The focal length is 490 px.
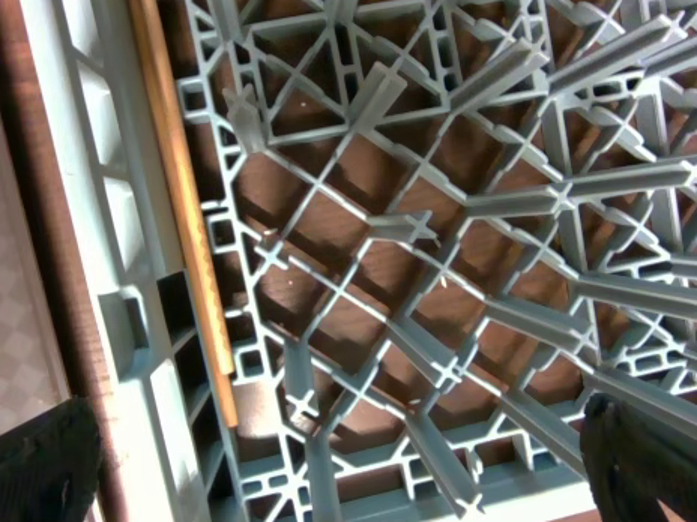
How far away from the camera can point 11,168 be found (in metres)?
0.233

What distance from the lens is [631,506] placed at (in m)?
0.084

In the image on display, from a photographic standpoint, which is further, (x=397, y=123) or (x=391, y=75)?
(x=397, y=123)

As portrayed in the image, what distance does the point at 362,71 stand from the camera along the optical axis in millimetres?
245

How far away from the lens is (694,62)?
23.7cm

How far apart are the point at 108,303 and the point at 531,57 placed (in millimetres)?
167

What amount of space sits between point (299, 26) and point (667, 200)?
21.2cm

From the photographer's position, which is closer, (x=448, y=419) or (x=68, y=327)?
(x=68, y=327)

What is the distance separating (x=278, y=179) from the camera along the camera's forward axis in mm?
254

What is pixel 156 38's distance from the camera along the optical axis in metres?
0.218

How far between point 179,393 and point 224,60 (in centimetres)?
16.0

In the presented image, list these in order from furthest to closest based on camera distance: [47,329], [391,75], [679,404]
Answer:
[47,329] > [679,404] > [391,75]

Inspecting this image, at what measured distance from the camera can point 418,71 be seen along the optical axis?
24.1 centimetres

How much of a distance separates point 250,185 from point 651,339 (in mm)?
234

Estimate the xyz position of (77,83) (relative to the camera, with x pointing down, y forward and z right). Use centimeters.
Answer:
(-5.8, 15.3, -8.8)

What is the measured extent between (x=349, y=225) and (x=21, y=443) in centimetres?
20.0

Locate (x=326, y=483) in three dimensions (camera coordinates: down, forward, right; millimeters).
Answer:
(94, 205, -9)

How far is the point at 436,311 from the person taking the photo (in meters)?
0.270

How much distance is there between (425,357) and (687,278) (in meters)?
0.171

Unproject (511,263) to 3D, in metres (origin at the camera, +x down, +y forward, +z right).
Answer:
(0.001, 0.274, 0.090)

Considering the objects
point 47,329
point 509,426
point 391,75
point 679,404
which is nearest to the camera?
point 391,75

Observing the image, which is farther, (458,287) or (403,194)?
(458,287)

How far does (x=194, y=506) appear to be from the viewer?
18.8 centimetres
